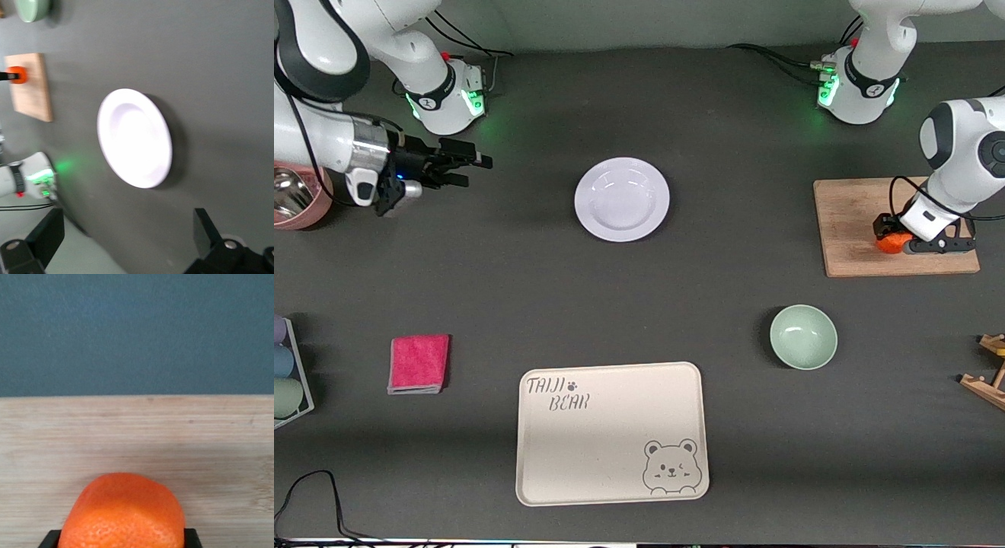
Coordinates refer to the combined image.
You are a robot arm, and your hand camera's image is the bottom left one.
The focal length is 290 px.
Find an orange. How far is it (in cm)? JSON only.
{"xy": [120, 542], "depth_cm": 12.4}
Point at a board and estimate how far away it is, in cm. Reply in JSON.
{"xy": [237, 456], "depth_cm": 17.2}
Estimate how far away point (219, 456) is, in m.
0.172
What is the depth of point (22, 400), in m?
0.167
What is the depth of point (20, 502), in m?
0.180
